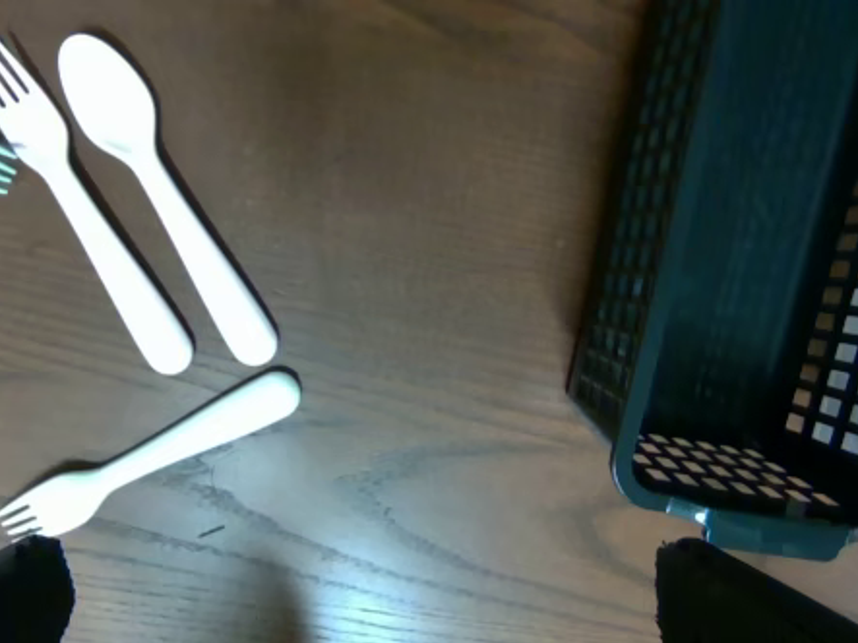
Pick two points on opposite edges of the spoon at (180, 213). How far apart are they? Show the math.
Real size ≈ 16.3 cm
Endpoints: (70, 36), (270, 357)
Size in pixels = √((270 − 70)² + (357 − 36)²) = 378 px
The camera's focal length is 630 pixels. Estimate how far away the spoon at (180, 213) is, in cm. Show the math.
Distance from the camera = focal length × real size ÷ size in pixels = 630 × 16.3 ÷ 378 = 27.2 cm
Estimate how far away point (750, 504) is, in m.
0.233
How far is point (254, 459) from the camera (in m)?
0.307
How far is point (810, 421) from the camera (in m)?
0.285
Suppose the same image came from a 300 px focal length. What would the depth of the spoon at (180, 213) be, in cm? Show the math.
Distance from the camera = focal length × real size ÷ size in pixels = 300 × 16.3 ÷ 378 = 12.9 cm
